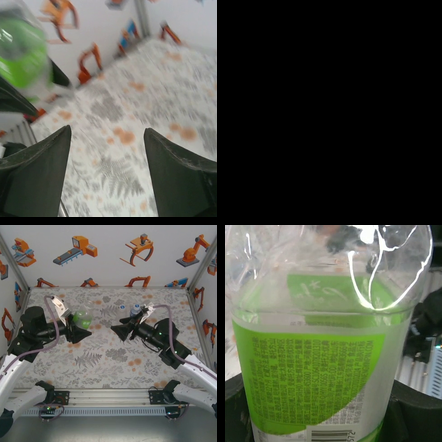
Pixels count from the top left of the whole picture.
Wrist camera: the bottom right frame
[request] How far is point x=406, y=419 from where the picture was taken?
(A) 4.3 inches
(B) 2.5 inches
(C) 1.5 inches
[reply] (B)
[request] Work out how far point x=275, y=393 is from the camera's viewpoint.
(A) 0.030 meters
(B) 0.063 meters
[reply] (B)
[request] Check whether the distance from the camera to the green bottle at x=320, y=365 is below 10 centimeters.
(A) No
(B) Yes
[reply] (B)
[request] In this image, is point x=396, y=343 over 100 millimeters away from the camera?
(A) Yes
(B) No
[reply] (B)
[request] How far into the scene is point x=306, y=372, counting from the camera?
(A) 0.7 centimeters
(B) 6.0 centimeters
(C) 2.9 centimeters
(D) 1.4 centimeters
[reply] (B)
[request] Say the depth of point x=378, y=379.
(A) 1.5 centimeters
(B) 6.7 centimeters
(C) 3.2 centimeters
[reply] (B)
